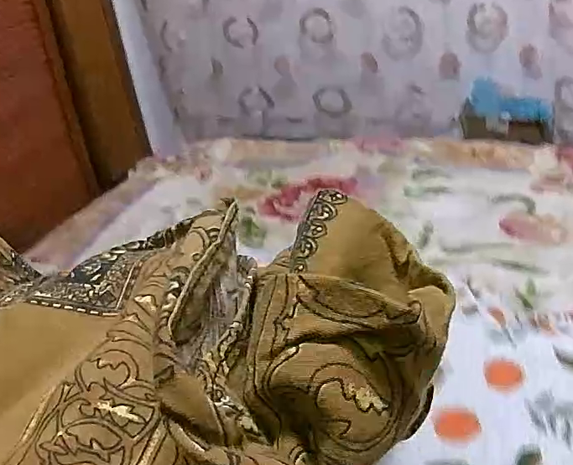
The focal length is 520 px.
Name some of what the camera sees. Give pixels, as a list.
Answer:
- cloth (117,415)

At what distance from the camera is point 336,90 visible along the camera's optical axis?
2.00 metres

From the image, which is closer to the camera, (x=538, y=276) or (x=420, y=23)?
(x=538, y=276)

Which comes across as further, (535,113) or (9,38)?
(535,113)

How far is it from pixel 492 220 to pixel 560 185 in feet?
0.97

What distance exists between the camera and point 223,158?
149.6 centimetres

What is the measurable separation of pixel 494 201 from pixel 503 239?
16.9cm

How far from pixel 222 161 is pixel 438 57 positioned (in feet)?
3.03

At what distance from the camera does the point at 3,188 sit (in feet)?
3.74

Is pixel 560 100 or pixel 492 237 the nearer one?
pixel 492 237

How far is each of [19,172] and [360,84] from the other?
1.29 m

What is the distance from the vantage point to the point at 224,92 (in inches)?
85.08

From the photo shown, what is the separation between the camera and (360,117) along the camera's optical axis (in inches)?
79.62

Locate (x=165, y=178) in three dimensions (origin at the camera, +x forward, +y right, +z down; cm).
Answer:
(142.3, -33.2, -15.7)

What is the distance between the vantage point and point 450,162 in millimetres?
1288

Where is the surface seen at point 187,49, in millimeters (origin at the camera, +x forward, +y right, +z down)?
(2114, -412, -806)

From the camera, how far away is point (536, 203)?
106.5cm

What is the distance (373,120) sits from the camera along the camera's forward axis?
200.7 centimetres
